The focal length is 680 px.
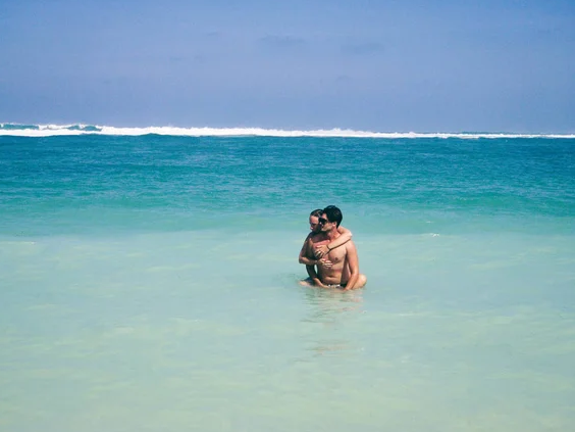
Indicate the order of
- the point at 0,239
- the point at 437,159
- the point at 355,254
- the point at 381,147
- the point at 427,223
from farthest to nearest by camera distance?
the point at 381,147 > the point at 437,159 > the point at 427,223 > the point at 0,239 > the point at 355,254

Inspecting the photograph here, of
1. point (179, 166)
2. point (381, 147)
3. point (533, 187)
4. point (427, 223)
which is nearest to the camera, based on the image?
point (427, 223)

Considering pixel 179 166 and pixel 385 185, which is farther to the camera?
pixel 179 166

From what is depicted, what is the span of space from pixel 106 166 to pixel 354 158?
32.3 feet

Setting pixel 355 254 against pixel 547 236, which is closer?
pixel 355 254

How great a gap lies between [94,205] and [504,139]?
47.9 m

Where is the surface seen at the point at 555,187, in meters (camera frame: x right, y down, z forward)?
(6.52, -0.70, 16.59)

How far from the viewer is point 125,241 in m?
9.42

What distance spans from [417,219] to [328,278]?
549 cm

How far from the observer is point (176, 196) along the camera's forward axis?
14316 mm

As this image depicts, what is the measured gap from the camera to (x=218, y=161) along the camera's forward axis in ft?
76.8

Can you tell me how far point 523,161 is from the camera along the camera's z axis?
2577cm

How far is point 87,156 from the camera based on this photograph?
2480 centimetres

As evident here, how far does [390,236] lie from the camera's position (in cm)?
1019

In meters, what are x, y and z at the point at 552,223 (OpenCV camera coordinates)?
(4.46, 0.12, 11.49)

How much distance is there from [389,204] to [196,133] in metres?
42.0

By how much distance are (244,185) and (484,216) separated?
6.24m

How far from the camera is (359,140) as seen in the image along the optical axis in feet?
157

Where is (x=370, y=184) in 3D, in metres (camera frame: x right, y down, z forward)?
(2.09, -0.79, 17.07)

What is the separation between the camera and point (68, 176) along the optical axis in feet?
58.8

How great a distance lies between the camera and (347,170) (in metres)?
20.8

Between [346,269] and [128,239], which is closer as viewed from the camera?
[346,269]

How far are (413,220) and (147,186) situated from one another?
22.8 feet
